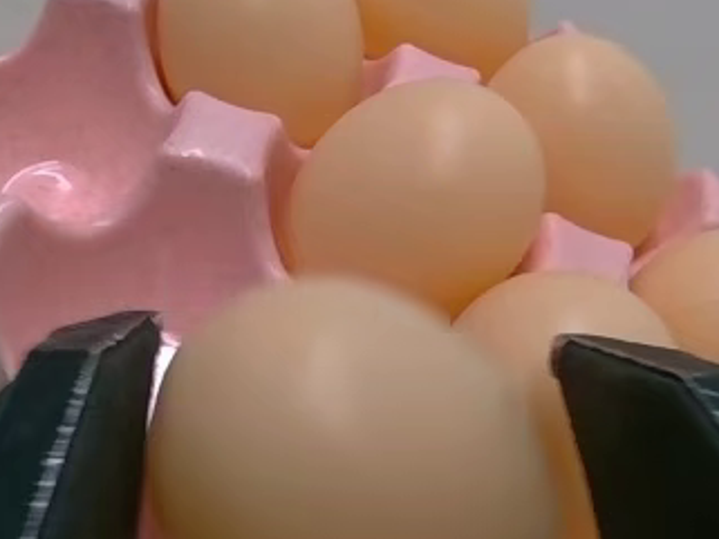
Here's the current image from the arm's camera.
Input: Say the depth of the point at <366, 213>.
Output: 14.2 centimetres
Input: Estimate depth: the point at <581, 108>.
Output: 16.8 centimetres
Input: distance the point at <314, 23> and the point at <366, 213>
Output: 4.6 centimetres
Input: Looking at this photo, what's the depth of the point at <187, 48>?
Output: 16.2 centimetres
